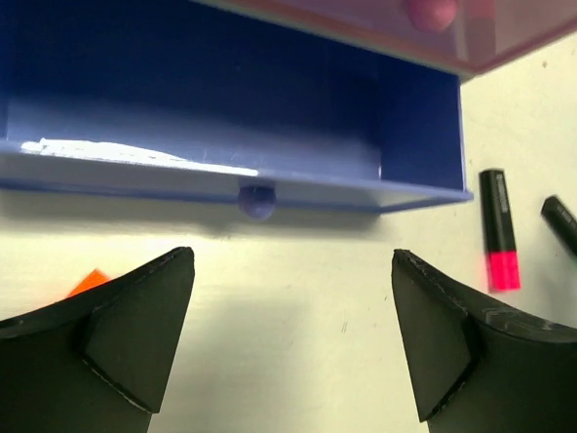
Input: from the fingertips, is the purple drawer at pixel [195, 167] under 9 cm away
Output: Yes
